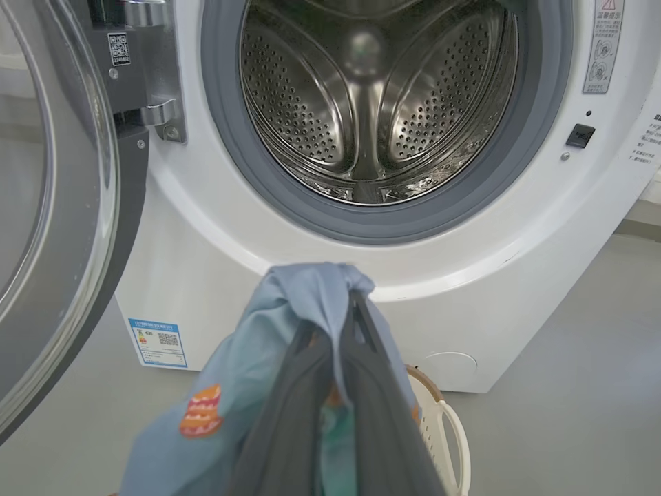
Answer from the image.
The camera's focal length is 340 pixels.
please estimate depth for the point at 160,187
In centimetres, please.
Estimated at 33.8 cm.
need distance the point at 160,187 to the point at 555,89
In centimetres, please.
I get 38.4 cm.
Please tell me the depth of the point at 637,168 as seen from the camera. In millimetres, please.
Roughly 317 mm from the viewpoint.
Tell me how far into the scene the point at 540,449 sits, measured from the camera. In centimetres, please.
Close to 52.7 cm.
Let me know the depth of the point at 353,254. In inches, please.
It's roughly 16.1 in from the lens.
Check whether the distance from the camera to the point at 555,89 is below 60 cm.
Yes
